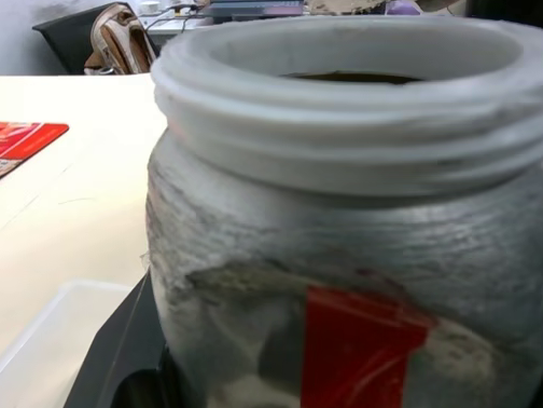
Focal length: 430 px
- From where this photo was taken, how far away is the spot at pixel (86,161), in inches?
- 19.2 in
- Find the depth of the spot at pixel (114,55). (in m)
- 1.035 m
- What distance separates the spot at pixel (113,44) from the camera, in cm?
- 102.7 cm
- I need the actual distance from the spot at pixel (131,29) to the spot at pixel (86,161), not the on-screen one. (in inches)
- 28.4 in
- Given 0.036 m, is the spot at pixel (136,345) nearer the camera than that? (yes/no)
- No
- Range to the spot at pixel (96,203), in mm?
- 408 mm
